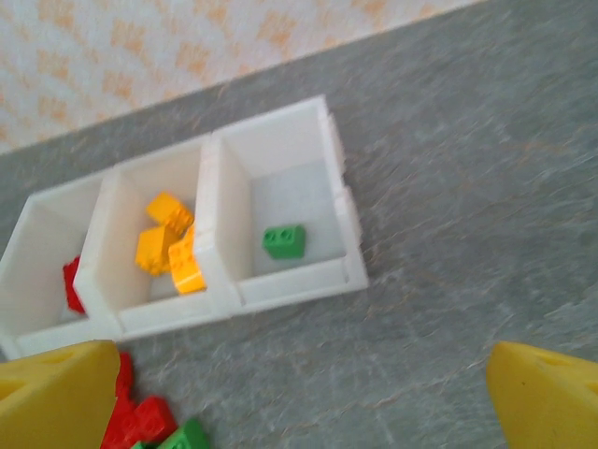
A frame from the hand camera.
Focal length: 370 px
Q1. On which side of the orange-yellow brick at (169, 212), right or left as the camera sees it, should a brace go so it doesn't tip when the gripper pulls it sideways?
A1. Right

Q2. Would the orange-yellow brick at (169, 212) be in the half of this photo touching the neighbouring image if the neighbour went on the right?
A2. No

